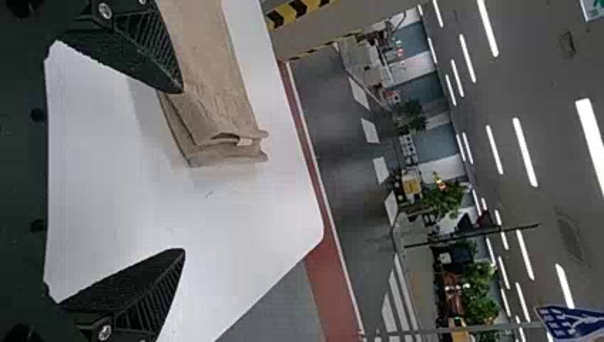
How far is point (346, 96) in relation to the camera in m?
6.064

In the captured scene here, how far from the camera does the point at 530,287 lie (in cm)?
792.4

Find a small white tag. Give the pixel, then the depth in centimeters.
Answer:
[244, 143], 40.0 centimeters

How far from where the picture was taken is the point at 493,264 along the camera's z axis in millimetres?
11979

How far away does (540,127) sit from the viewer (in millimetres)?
4635

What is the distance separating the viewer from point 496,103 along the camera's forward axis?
6.623 m

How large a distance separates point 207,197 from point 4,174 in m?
0.248

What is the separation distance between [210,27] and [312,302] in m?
2.308

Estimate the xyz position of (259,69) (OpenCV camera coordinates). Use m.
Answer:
(-0.086, -0.184, 0.566)

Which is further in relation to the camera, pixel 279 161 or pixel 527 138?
pixel 527 138

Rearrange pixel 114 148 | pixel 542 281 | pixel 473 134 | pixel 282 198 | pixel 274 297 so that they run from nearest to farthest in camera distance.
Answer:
1. pixel 114 148
2. pixel 282 198
3. pixel 274 297
4. pixel 542 281
5. pixel 473 134

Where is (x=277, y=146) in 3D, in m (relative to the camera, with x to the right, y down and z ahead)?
(-0.052, -0.042, 0.545)

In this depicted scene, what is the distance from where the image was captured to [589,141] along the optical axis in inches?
129.27

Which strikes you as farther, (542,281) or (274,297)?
(542,281)

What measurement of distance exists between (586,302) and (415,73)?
10.503 meters

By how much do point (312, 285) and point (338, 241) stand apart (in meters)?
0.877

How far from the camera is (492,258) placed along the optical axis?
12170mm

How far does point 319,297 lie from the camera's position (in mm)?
2495
